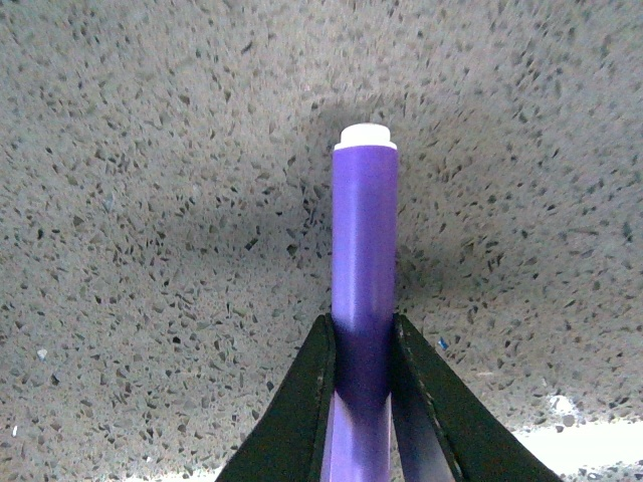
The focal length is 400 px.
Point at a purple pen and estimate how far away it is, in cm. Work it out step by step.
Location: (365, 156)
Endpoints: (332, 302), (394, 304)
Size in the image = √((394 − 332)² + (304 − 302)²) = 62 px
Actual size ≈ 1.4 cm
Distance from the camera = focal length × actual size / size in the image = 400 × 1.4 / 62 = 9.0 cm
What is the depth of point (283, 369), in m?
0.109
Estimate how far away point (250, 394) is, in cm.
10.9
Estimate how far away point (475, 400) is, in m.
0.070
